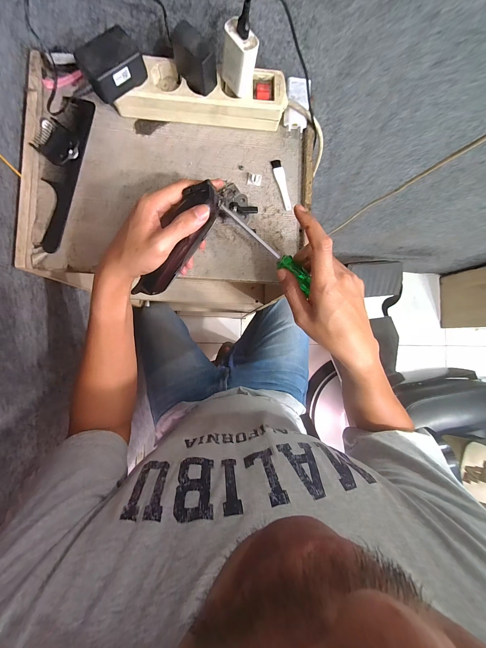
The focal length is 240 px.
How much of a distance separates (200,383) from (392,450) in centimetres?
42.6

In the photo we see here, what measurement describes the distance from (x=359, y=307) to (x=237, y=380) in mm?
419

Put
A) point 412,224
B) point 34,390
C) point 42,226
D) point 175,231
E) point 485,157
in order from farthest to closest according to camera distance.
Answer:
point 412,224 > point 485,157 > point 34,390 > point 42,226 > point 175,231

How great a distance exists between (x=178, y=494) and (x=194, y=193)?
1.080 feet

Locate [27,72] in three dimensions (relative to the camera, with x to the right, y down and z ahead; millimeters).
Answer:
(-291, -340, 321)

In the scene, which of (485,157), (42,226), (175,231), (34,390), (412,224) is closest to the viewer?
(175,231)

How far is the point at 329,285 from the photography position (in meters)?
0.257

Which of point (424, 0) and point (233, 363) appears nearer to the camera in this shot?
point (424, 0)

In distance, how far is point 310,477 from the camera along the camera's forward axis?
255mm

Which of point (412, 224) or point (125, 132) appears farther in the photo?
point (412, 224)

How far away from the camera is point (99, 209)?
335 millimetres

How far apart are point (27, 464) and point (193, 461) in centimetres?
27.0

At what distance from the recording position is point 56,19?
0.946ft

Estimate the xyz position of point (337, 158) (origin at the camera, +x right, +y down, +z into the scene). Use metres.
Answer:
(0.202, -0.353, 0.506)

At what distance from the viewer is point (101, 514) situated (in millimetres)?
240

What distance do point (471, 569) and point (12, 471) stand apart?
0.515m

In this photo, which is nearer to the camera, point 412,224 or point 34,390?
point 34,390

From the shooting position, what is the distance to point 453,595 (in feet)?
0.574

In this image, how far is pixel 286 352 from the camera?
2.190ft

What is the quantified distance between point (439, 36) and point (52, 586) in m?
0.697

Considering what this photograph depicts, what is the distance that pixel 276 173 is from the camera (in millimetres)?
358

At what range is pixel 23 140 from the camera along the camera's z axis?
31.8 centimetres

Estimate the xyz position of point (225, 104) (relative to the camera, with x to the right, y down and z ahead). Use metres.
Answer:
(-0.023, -0.294, 0.318)
